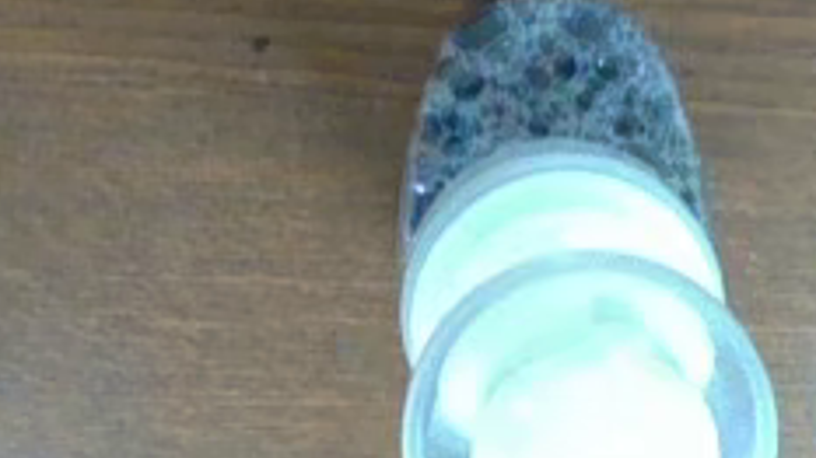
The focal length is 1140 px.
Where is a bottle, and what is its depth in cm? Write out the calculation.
Position in the image: (590, 445)
Opposite edges: (415, 368), (761, 368)
Apparent size = 761 - 415 = 346 px
Physical size ≈ 3.3 cm
Depth = focal length * physical size / apparent size = 1140 * 3.3 / 346 = 10.9 cm
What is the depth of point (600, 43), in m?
0.170
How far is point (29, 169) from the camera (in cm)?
26.6
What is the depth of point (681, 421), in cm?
10.5
